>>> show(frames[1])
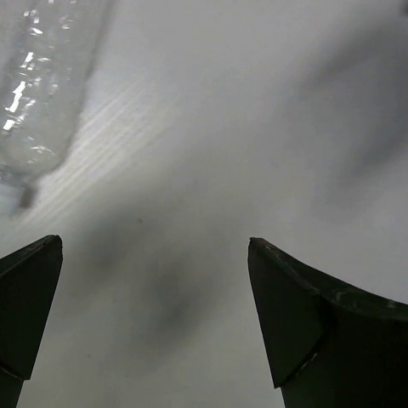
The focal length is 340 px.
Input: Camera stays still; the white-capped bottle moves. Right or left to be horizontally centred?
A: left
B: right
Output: B: right
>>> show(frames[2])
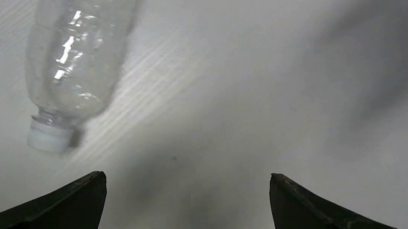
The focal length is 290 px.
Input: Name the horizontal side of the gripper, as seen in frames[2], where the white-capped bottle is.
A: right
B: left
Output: B: left
